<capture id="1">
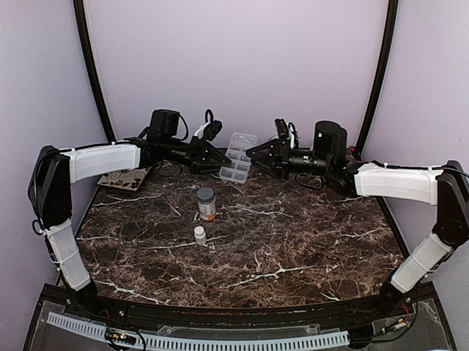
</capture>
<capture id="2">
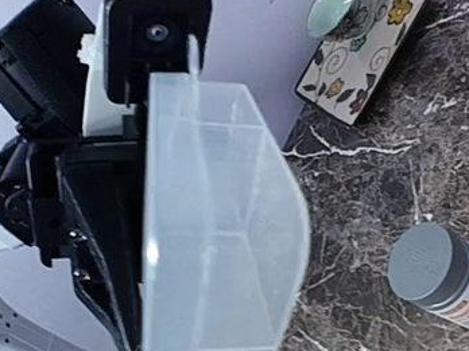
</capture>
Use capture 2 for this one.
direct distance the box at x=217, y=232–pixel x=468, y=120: 42.9 cm
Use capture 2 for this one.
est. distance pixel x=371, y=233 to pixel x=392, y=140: 11.1 cm
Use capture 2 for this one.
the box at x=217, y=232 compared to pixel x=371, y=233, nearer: the box at x=217, y=232
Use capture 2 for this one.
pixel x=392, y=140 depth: 50.7 cm
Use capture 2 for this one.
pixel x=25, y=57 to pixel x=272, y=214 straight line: 20.5 cm
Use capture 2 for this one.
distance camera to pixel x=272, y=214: 6.4 cm
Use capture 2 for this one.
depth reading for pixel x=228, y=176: 7.0 cm
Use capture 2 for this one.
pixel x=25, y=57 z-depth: 22.0 cm
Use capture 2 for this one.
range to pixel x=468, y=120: 41.4 cm
